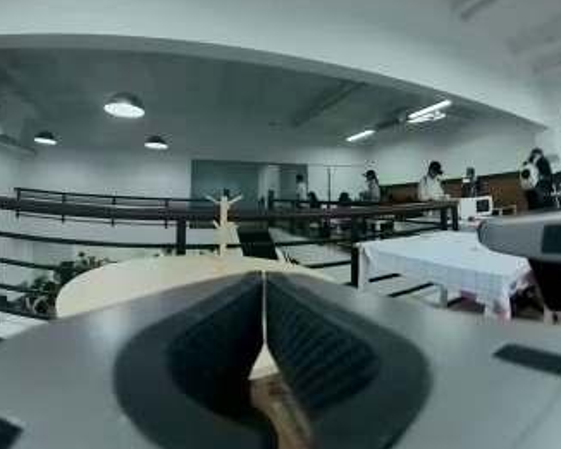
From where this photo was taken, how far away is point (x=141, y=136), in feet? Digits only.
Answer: 18.0
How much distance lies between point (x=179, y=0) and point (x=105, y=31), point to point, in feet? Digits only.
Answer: 1.9
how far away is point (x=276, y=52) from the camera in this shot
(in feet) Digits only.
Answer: 5.3
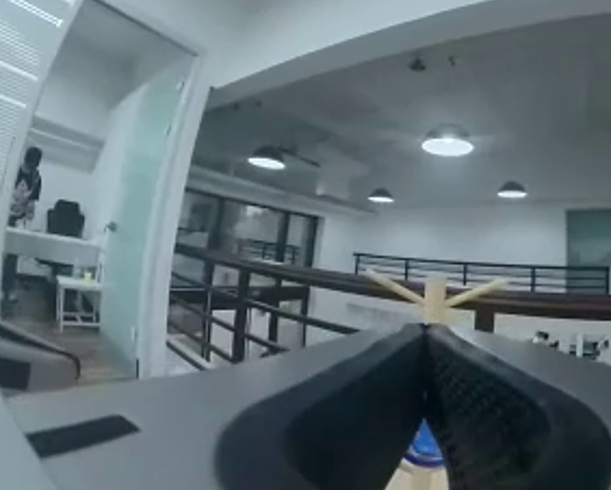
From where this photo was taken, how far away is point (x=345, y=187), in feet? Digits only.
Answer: 18.3
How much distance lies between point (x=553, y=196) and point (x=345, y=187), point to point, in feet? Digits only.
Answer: 12.4
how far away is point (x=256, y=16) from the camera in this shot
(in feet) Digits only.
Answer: 7.3
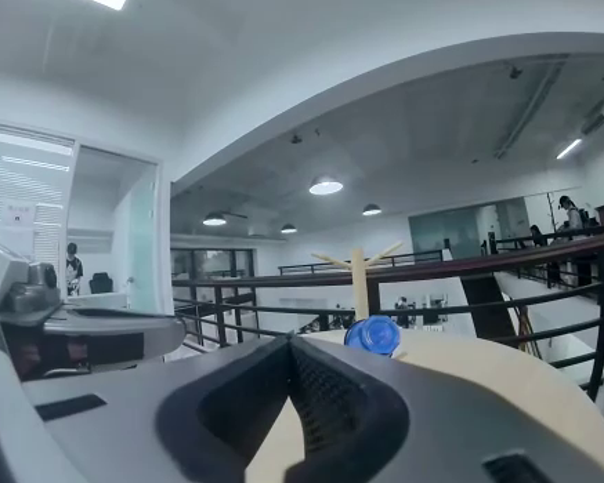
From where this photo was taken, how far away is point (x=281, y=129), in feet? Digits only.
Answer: 5.0
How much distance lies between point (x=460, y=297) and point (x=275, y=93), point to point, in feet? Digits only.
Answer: 14.4
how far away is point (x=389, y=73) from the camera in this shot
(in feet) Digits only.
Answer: 3.3
